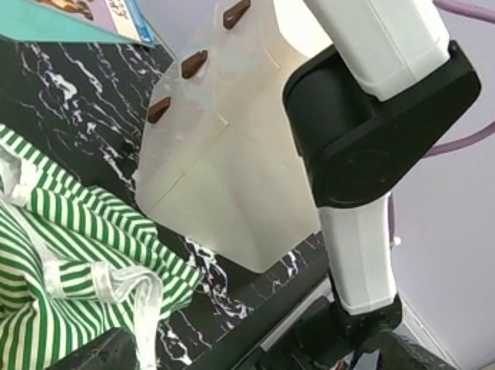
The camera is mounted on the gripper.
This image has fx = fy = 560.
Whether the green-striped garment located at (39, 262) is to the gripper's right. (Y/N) N
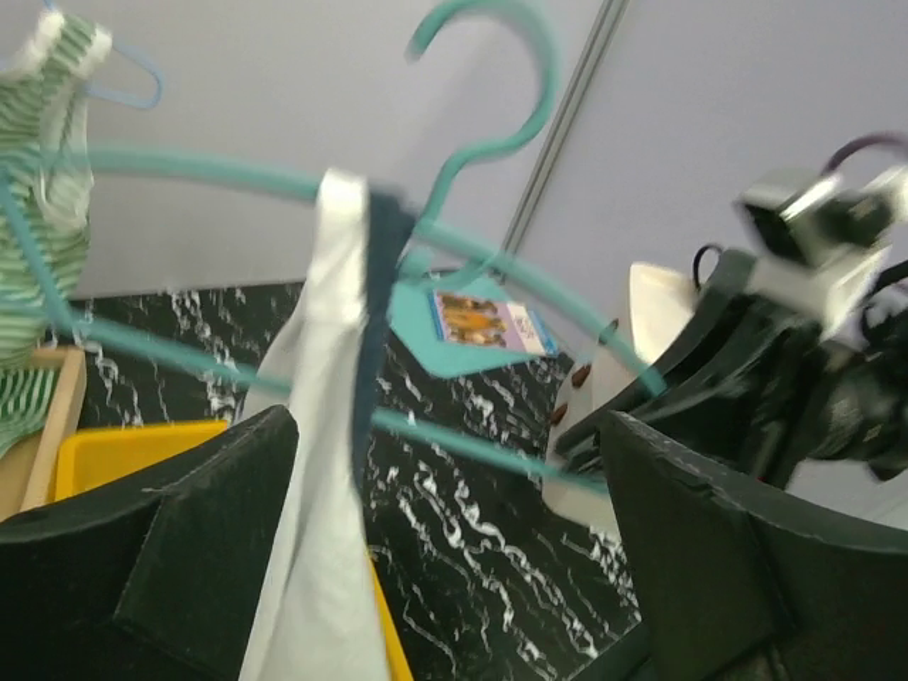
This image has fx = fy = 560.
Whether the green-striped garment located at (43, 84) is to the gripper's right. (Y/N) N
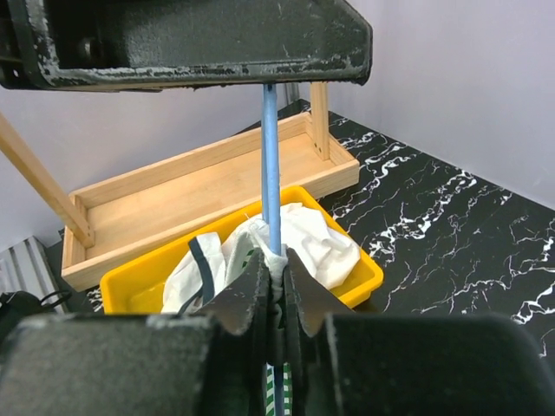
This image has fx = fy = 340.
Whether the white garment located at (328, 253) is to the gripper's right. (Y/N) Y
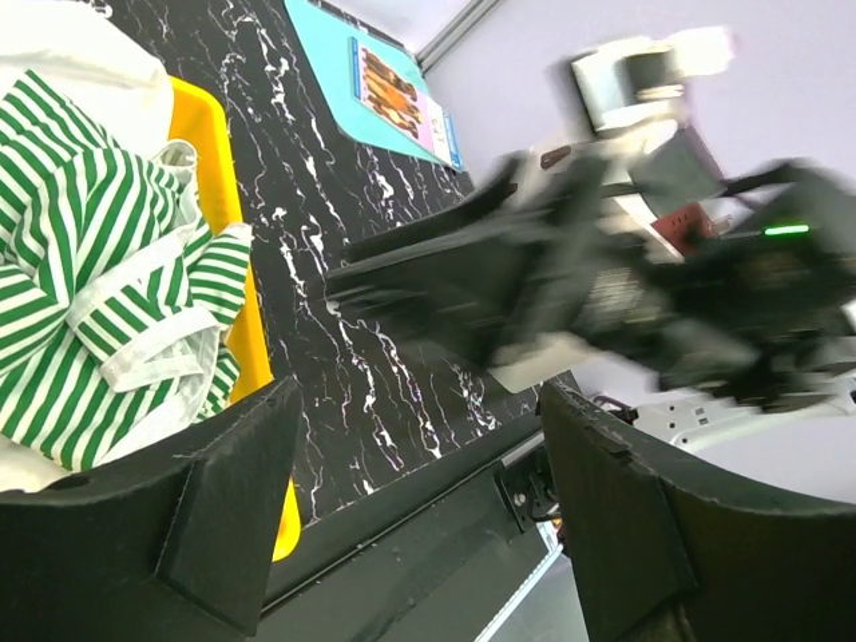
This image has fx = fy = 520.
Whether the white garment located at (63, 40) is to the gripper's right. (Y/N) N
